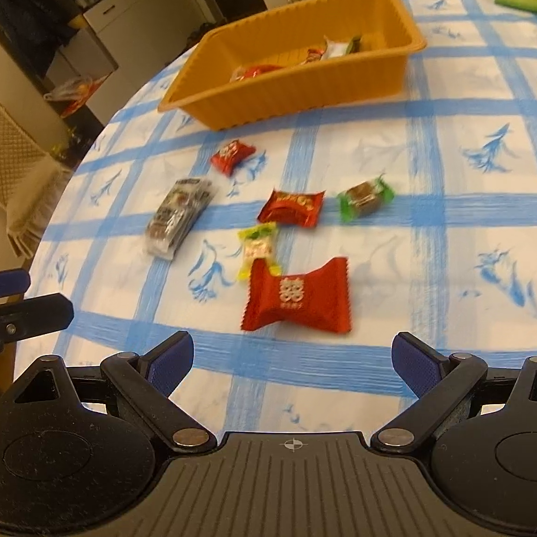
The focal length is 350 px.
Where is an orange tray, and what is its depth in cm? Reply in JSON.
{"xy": [279, 35], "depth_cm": 42.3}
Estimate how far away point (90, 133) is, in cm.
196.5
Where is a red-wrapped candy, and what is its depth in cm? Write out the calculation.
Pixel: (235, 151)
Edge pixels: (218, 169), (244, 144)
Span in the image = √((244 - 218)² + (169 - 144)²) = 36 px
Actual span ≈ 3.6 cm
Depth = focal length · actual span / span in the image = 350 · 3.6 / 36 = 35.0 cm
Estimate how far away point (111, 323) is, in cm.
28.9
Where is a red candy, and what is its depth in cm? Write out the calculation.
Pixel: (313, 299)
Edge pixels: (249, 295), (348, 295)
Span in the image = 348 - 249 = 99 px
Actual span ≈ 6.4 cm
Depth = focal length · actual span / span in the image = 350 · 6.4 / 99 = 22.6 cm
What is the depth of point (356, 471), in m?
0.048
